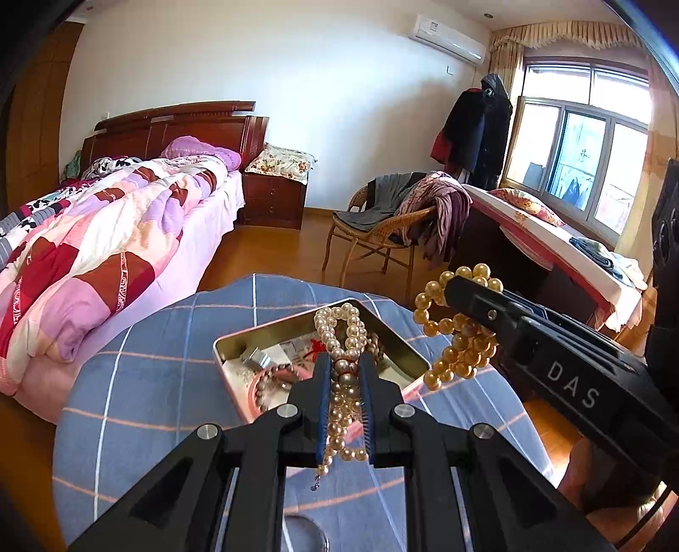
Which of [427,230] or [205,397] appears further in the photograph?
[427,230]

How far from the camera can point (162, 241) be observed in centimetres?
61.7

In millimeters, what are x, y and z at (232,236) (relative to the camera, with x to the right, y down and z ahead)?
(-825, -424, 1818)

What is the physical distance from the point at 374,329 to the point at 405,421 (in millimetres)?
269

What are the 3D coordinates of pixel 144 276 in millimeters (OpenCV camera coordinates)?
(-493, -41, 515)

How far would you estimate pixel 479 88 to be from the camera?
64.37 inches

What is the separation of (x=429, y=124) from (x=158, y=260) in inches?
99.10

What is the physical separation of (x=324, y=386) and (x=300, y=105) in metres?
2.407

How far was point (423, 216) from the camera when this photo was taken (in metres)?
1.072

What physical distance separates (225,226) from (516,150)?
2.639m

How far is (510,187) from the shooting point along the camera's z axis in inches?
77.81

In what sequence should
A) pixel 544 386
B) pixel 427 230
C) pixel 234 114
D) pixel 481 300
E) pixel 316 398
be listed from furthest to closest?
1. pixel 234 114
2. pixel 427 230
3. pixel 481 300
4. pixel 316 398
5. pixel 544 386

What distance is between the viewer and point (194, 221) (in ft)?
3.099

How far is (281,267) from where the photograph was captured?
1.614m

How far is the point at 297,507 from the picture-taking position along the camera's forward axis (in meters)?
0.163

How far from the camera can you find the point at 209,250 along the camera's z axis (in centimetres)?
117.5

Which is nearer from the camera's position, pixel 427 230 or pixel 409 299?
pixel 427 230
